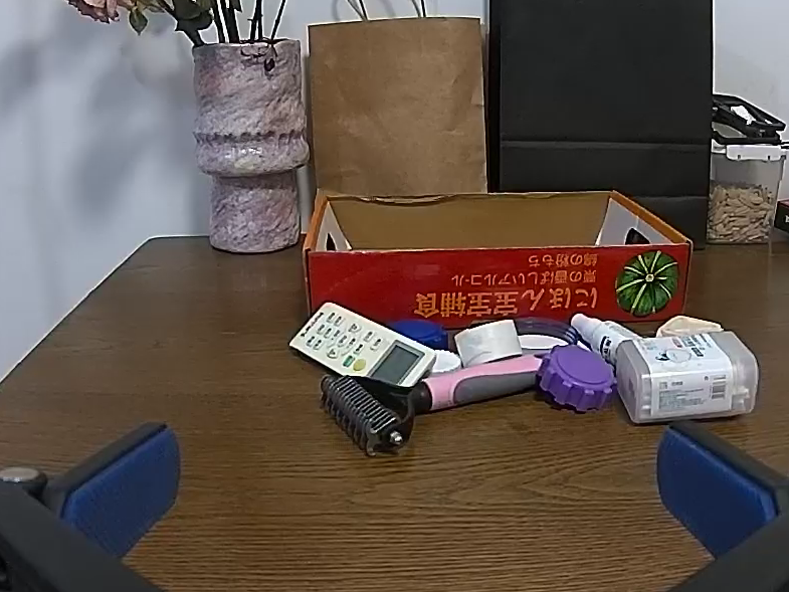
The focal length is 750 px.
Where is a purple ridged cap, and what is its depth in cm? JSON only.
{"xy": [573, 377], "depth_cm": 48.5}
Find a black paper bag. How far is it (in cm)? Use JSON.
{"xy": [601, 80], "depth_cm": 82.4}
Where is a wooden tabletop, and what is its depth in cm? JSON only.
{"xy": [244, 538], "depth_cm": 35.7}
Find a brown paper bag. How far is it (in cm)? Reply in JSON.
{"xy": [397, 106], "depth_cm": 86.8}
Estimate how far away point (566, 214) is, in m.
0.843
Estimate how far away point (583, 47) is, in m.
0.816
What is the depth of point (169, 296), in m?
0.716
